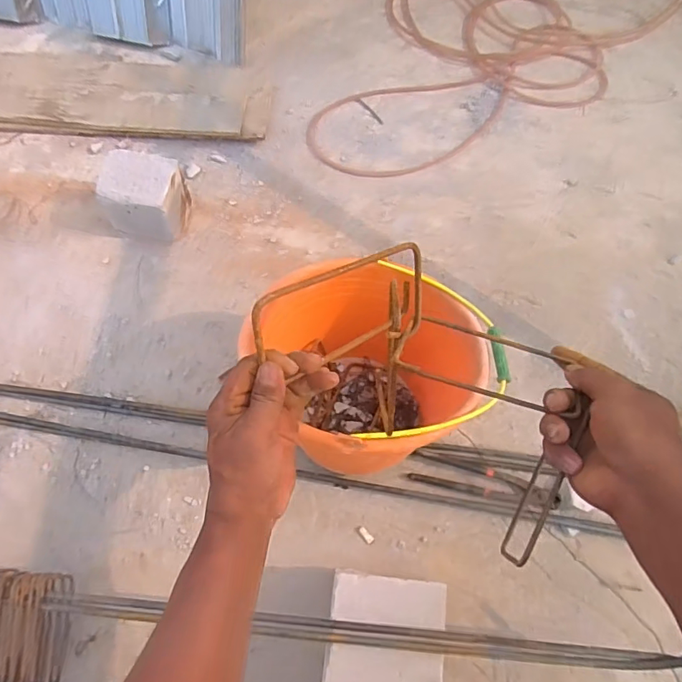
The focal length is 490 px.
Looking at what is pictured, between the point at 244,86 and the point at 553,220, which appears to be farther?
the point at 244,86

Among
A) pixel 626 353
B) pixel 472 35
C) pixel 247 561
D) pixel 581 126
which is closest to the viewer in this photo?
pixel 247 561

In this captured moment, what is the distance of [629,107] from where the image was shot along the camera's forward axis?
117.1cm

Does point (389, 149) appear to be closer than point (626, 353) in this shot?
No

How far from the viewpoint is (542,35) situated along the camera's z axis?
1.323 metres

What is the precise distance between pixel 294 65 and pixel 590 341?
0.941 meters

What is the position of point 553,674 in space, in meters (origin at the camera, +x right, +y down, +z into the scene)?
(0.294, 0.461, 0.683)

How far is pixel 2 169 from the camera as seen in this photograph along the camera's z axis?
1092mm

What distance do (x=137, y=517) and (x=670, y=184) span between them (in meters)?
1.205

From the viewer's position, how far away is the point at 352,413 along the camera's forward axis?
80.8 cm

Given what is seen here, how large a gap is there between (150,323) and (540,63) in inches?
45.20

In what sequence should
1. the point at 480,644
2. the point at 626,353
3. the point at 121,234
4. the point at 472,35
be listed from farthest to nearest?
the point at 472,35, the point at 121,234, the point at 626,353, the point at 480,644

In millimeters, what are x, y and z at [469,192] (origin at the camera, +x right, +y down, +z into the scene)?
(274, -318, 1056)

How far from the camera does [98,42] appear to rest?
125.3 centimetres

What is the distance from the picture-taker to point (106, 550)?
74.1 cm

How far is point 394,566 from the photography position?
739 millimetres

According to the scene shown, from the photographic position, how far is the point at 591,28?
4.448 feet

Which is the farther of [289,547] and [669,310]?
[669,310]

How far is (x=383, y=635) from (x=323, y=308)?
1.456 feet

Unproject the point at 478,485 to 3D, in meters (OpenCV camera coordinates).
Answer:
(0.215, 0.227, 0.774)

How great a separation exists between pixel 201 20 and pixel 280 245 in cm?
67.2

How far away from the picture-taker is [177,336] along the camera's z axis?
0.922 meters

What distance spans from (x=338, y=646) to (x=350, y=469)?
0.241 meters
